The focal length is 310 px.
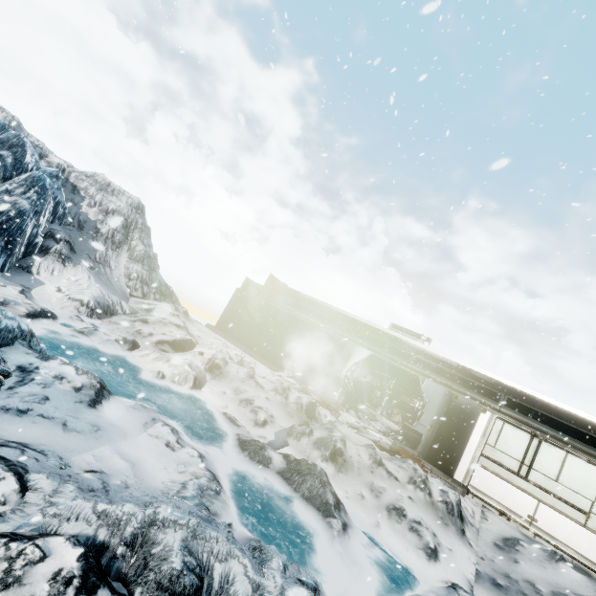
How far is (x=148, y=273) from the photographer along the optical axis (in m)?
17.2

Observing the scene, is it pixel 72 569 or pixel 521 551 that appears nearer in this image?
pixel 72 569

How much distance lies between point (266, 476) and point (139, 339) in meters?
6.77

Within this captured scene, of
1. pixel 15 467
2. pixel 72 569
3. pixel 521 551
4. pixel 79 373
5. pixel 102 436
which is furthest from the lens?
pixel 521 551

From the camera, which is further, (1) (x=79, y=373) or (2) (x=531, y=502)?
(2) (x=531, y=502)

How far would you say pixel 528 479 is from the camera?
9.88 meters

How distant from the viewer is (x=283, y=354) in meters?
15.7

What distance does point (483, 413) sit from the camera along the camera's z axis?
36.6 feet

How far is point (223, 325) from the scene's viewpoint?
18.3 m

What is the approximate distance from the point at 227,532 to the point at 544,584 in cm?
750

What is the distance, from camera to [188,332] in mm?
12959

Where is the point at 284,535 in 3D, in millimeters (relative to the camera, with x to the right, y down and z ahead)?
(-240, 4260, 5512)

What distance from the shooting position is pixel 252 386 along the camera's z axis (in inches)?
414

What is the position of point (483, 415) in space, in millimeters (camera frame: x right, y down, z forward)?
(6768, 4311, 11138)

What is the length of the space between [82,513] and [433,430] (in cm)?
1151

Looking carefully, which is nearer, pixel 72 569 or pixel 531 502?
pixel 72 569

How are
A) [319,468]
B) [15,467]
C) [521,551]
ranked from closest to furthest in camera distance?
[15,467]
[319,468]
[521,551]

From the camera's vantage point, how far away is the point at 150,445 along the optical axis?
5.50 meters

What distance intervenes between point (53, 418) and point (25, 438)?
1.91ft

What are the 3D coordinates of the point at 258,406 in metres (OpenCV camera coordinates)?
(-1.20, 3.31, 9.36)

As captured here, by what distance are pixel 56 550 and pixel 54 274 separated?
40.0 ft

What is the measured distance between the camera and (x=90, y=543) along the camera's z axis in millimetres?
2920

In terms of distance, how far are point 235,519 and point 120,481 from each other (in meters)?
1.90
